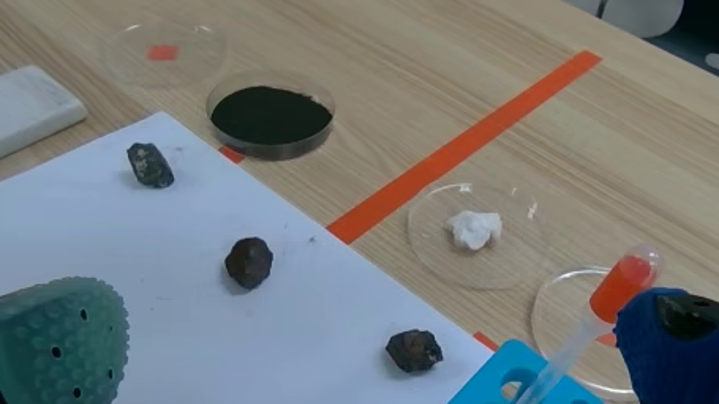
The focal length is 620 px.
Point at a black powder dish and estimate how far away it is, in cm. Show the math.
Position in the image: (272, 115)
Edge pixels: (209, 116), (332, 116)
Size in pixels = 332 - 209 = 123 px
True size ≈ 8.6 cm
Distance from the camera = focal length * true size / size in pixels = 620 * 8.6 / 123 = 43.3 cm
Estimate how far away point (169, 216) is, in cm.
37.5
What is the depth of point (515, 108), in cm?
49.0
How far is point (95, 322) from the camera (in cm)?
10.0
